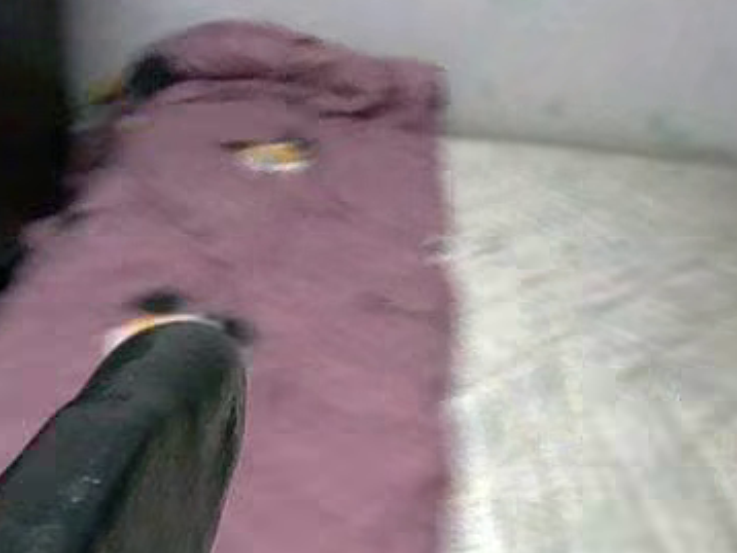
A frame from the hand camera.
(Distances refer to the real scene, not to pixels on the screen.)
The spot at pixel (264, 480) and the spot at pixel (490, 340) sit about 0.325 metres from each other.
The scene depth at the spot at pixel (145, 490) is 0.071 metres.
Looking at the spot at pixel (19, 484) and the spot at pixel (264, 480), what sits nearer the lens is the spot at pixel (19, 484).
The distance between the lens and the spot at pixel (118, 220) is 0.952 metres.
